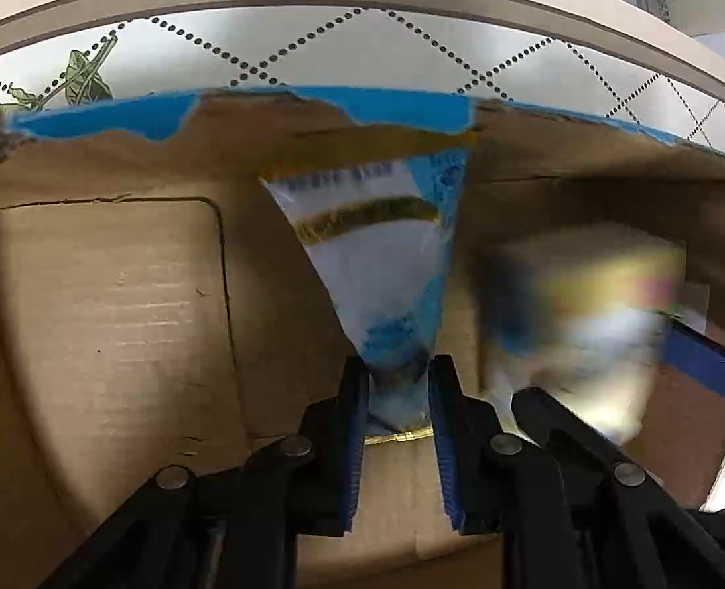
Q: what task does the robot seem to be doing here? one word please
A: picking
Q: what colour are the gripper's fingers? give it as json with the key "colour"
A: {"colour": "black"}
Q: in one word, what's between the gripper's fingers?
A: packet
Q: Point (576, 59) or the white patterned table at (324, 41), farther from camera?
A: Checking point (576, 59) against the white patterned table at (324, 41), the farther from the camera turns out to be point (576, 59).
